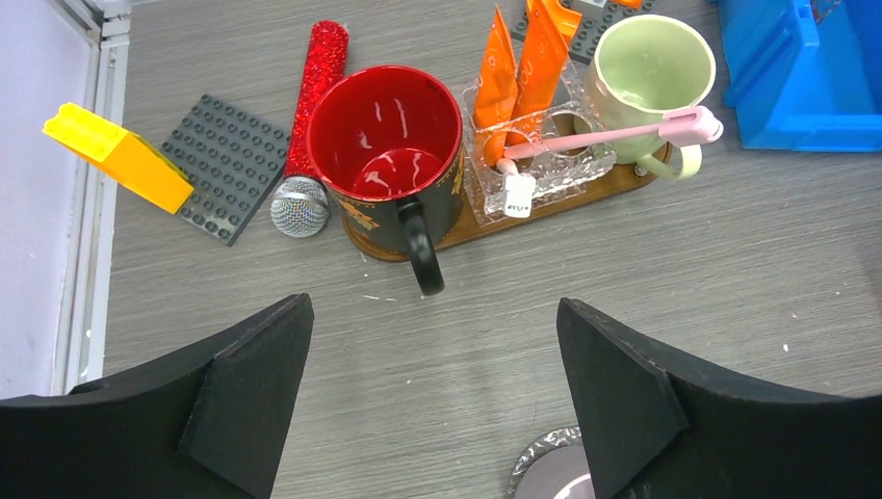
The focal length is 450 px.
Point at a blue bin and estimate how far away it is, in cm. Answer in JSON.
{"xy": [788, 54], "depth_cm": 34.8}
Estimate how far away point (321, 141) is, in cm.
31.5
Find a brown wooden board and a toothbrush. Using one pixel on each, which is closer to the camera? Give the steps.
Brown wooden board: pixel (620, 181), depth ≈ 39.5 cm
Toothbrush: pixel (690, 127), depth ≈ 24.8 cm
Comparison: 24.8 < 39.5
Closer to the camera: toothbrush
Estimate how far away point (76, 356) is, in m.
0.427
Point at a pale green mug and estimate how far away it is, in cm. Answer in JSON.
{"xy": [650, 77], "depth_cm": 38.4}
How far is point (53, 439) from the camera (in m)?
0.051
